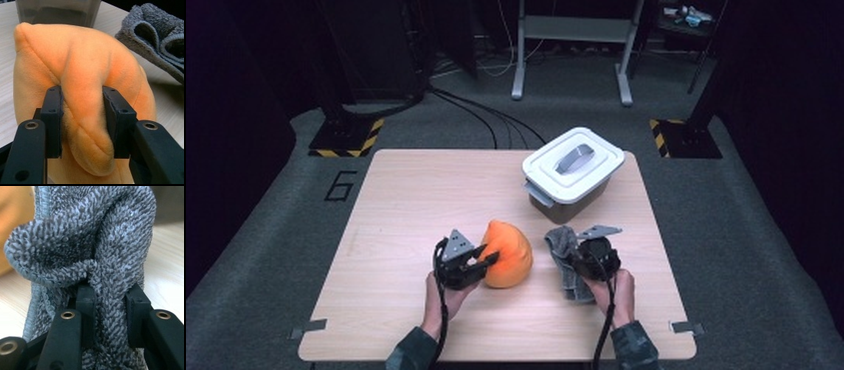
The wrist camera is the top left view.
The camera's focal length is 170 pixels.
camera to the soft fabric at column 82, row 127 distance pls
A: 8.9 cm
B: 4.4 cm
A
At what distance from the camera does the orange cushion at column 84, row 77 appear?
A: 5.9 cm
B: 9.8 cm
B
Check whether the point at column 55, row 41 lies at a greater depth than the point at column 65, row 122.
A: Yes
B: No
A
